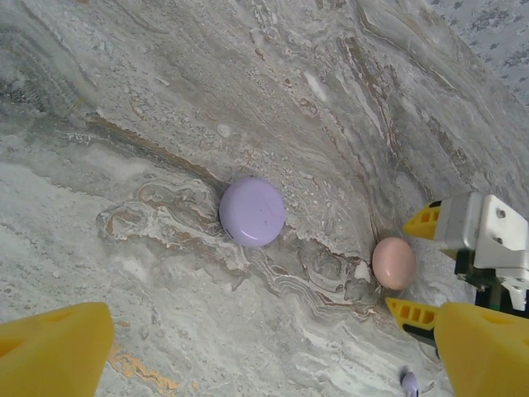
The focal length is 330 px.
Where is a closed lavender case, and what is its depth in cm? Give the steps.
Location: (252, 212)
Opposite edges: (228, 187), (276, 236)
Apparent span = √((276 - 228)² + (236 - 187)²) = 69 px
Real span ≈ 4.8 cm
Distance = focal length · real span / apparent span = 330 · 4.8 / 69 = 23.0 cm
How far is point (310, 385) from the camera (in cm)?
24.9
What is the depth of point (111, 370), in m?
0.178
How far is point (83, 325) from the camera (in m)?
0.081
